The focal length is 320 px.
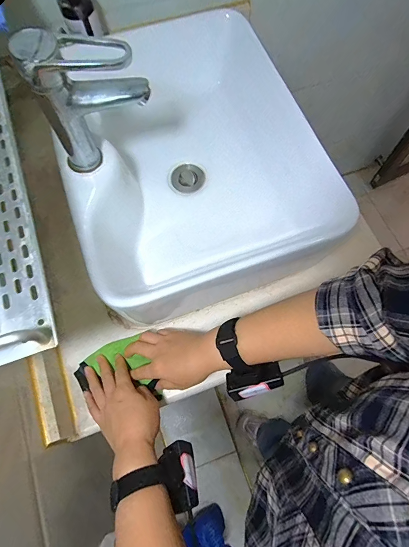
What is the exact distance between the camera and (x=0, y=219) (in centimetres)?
29.3

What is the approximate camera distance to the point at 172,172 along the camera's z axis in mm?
587

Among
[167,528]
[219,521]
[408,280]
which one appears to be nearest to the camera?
[408,280]

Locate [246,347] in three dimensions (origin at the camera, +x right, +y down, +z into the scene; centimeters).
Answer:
(4.8, 8.4, 36.0)

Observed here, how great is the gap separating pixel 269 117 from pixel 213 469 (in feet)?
3.447

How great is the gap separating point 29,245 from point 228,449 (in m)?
1.035

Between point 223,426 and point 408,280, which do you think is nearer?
point 408,280

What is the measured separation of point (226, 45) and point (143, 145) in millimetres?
225

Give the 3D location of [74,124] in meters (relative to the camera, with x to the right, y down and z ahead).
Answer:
(-0.158, -0.180, 0.394)

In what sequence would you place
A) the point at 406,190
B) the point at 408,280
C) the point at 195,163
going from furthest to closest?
the point at 406,190 > the point at 195,163 > the point at 408,280

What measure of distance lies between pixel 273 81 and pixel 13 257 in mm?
472

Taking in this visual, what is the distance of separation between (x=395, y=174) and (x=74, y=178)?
4.881ft

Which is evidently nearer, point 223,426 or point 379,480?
point 379,480

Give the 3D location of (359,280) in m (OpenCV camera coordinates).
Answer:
(0.137, 0.007, 0.281)

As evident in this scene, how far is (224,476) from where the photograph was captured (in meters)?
1.045

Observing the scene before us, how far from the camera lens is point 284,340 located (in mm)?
341

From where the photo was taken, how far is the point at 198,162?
0.592 meters

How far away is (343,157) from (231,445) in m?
1.290

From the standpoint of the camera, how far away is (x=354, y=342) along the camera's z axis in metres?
0.292

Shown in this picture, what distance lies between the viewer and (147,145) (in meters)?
0.607

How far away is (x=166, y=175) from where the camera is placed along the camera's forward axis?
58.7cm

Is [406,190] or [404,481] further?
[406,190]

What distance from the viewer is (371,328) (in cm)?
27.3
